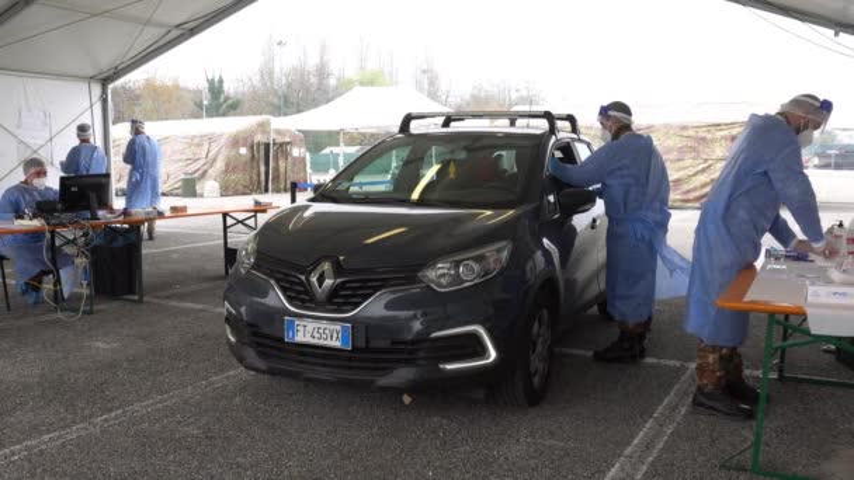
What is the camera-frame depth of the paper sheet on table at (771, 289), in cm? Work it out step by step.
Opposite edges: (750, 286), (805, 293)
True size across the view ≈ 23.4 cm
Size in pixels = √((805 − 750)² + (293 − 286)²) = 55 px
Focal length ≈ 710 px
Distance from the camera = focal length × true size / size in pixels = 710 × 23.4 / 55 = 302.1 cm
